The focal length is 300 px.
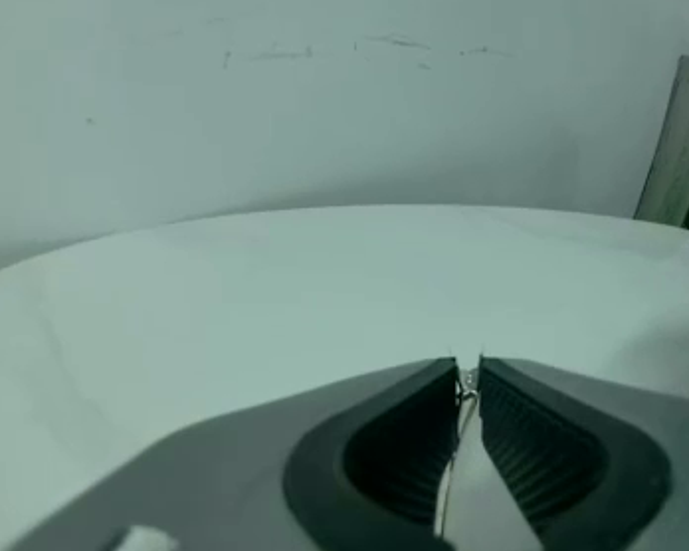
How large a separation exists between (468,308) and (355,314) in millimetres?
80

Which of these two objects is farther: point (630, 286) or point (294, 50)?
point (294, 50)

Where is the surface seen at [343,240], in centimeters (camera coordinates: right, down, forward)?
(-0.2, -3.3, 29.6)

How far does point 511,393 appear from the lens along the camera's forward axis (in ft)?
0.276

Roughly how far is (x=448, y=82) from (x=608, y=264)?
27.3cm

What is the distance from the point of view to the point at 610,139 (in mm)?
363

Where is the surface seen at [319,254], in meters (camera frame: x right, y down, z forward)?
(-0.022, -0.018, 0.280)

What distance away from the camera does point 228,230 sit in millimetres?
327

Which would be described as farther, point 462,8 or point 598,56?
point 598,56

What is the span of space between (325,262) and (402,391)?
19.0cm

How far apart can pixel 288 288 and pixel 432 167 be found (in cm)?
23.3

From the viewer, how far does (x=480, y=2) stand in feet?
0.747

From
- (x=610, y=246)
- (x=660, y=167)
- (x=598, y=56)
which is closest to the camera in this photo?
(x=610, y=246)

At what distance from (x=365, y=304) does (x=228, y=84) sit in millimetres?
242

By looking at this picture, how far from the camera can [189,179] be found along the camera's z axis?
1.035 feet

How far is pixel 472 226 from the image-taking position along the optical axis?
0.289m

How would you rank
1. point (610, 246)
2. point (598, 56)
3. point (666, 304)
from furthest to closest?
point (598, 56) → point (610, 246) → point (666, 304)

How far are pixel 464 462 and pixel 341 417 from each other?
0.334 ft

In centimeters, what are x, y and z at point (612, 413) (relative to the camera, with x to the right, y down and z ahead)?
(6.0, 3.9, 5.3)

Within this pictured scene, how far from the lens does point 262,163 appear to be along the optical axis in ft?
1.046

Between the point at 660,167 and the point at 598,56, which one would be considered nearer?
the point at 598,56

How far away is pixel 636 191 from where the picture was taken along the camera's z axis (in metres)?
0.464

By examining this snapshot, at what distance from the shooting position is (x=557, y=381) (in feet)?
0.254
